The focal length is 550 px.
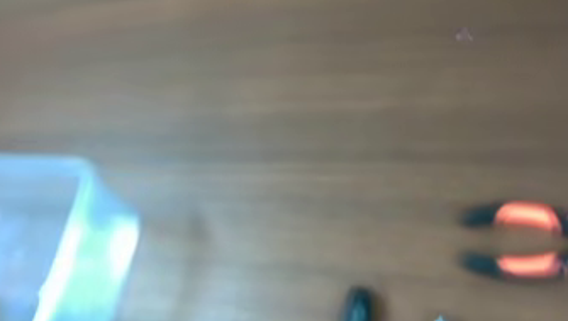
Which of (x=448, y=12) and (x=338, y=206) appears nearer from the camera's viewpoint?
(x=338, y=206)

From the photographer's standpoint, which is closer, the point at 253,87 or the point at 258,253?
the point at 258,253

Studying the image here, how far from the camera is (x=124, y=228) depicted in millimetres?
525

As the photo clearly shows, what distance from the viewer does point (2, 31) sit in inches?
28.82

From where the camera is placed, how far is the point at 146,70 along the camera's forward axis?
61.3cm

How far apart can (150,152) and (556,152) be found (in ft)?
1.22

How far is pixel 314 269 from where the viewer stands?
1.473ft

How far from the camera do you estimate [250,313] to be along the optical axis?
17.69 inches

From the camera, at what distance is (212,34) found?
0.61 metres

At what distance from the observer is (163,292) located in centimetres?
48.2

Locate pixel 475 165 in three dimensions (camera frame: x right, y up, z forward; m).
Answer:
(0.154, -0.004, 0.448)

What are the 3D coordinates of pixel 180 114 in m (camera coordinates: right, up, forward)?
(-0.108, 0.047, 0.568)

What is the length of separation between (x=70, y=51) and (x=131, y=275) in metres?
0.32

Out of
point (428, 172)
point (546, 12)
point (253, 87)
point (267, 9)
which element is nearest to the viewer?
point (428, 172)

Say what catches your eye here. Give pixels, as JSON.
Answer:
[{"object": "container", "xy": [78, 275]}]

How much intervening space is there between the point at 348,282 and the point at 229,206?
131 millimetres

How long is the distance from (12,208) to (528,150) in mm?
511

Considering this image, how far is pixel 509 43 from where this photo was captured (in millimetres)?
489
